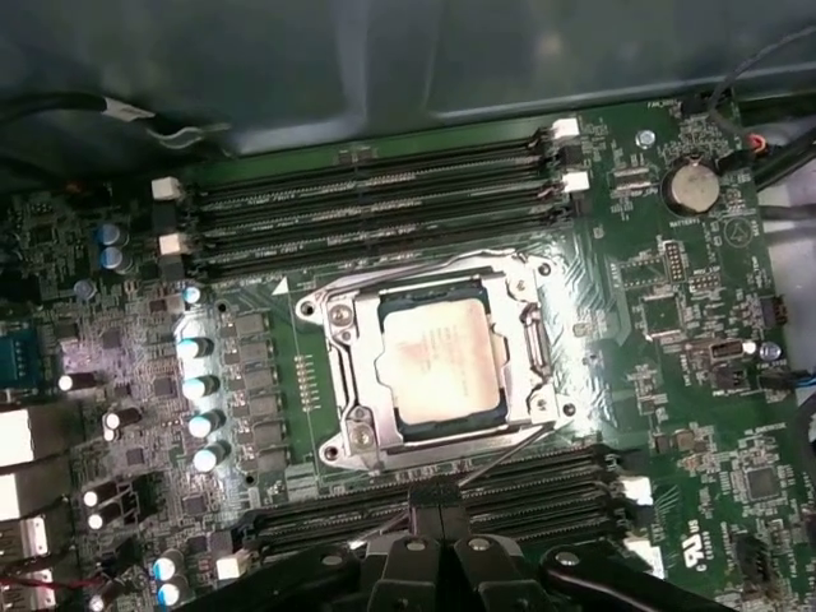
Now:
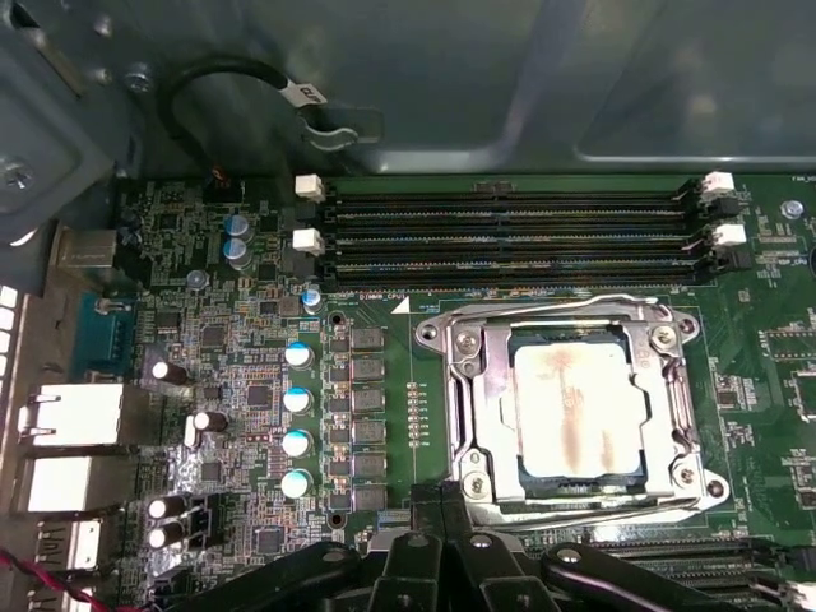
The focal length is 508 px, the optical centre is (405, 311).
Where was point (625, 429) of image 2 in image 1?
[487, 372]
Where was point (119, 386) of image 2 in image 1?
[24, 411]
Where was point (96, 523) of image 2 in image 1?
[39, 519]
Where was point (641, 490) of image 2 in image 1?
[503, 421]
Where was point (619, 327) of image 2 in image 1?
[479, 281]
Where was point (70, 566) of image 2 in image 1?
[27, 555]
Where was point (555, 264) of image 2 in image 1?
[419, 226]
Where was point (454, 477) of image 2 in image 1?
[343, 432]
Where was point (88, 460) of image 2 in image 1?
[13, 477]
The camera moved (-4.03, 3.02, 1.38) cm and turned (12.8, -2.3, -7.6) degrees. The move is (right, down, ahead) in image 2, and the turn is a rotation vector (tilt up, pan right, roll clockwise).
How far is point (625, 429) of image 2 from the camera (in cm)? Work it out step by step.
Match in image 1: (487, 372)
Lens distortion: small
With the camera's turn undone = (487, 372) rotated by (-12.8, 2.3, 7.6) degrees = (496, 506)
Parallax in x = 496 - 625 = -129 px
Pixels from centre = 496 - 405 = 91 px
Depth = (focal length × move right - pixels from centre × move ahead) / parallax = (508 × (-4.03) - 91 × 1.38) / (-129) = (-2047.24 - 125.58) / (-129) = -2172.82 / (-129) = 16.8 cm
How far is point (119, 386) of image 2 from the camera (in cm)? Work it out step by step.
Match in image 1: (24, 411)
Lens distortion: small
With the camera's turn undone = (24, 411) rotated by (-12.8, 2.3, 7.6) degrees = (16, 478)
Parallax in x = 16 - 119 = -103 px
Pixels from centre = 16 - 405 = -389 px
Depth = (focal length × move right - pixels from centre × move ahead) / parallax = (508 × (-4.03) - (-389) × 1.38) / (-103) = (-2047.24 - (-536.82)) / (-103) = -1510.42 / (-103) = 14.7 cm
